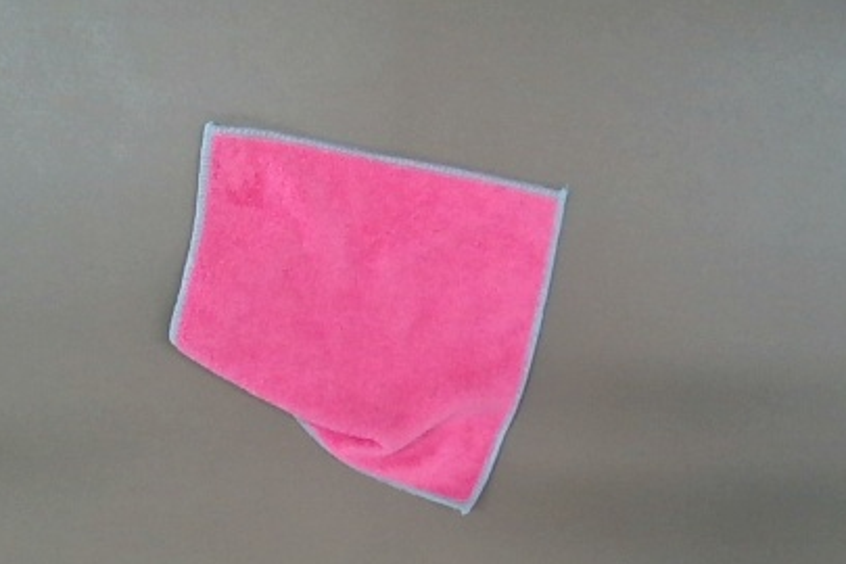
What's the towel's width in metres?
about 0.241 m
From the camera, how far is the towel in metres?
about 0.546 m
